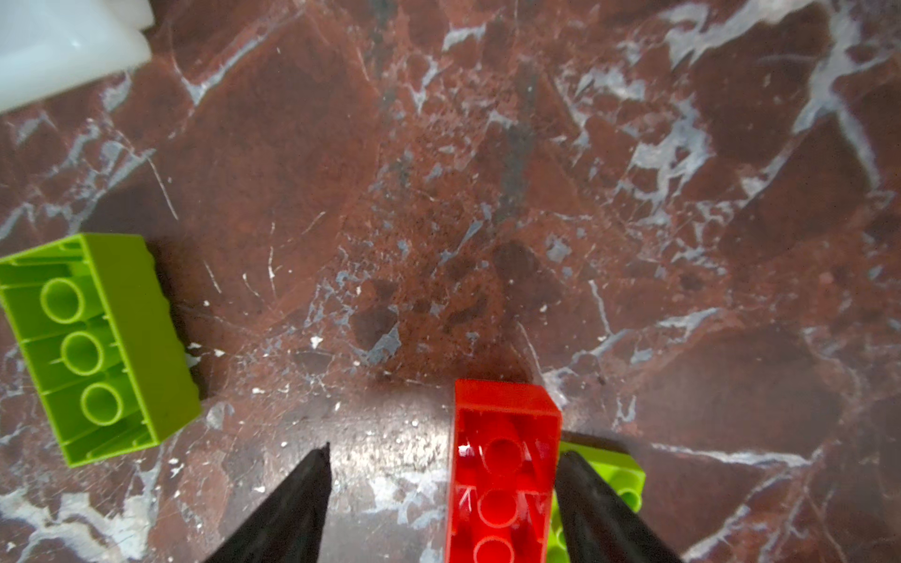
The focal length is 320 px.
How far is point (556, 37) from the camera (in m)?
0.104
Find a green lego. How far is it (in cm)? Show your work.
Position in the image: (86, 306)
Edges: (63, 239), (133, 451)
Size in pixels = sqrt((133 - 63)**2 + (451 - 239)**2) = 223 px
Real size ~ 6.4 cm
Depth = focal length * real size / size in pixels = 320 * 6.4 / 223 = 9.2 cm
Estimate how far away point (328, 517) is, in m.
0.126
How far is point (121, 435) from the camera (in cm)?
10.7
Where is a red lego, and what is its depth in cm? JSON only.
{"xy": [508, 421], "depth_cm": 9.9}
